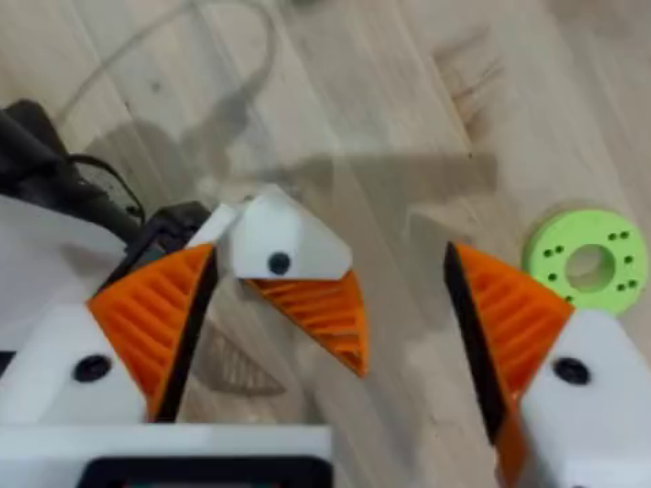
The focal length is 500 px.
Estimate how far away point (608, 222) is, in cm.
36.9
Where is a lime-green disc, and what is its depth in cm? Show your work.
Pixel: (586, 255)
Endpoints: (544, 225), (641, 290)
Span in the image = sqrt((641 - 544)**2 + (290 - 225)**2) = 117 px
True span ~ 8.9 cm
Depth = focal length * true span / span in the image = 500 * 8.9 / 117 = 38.0 cm
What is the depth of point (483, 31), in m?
0.373
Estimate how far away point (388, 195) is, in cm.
39.1
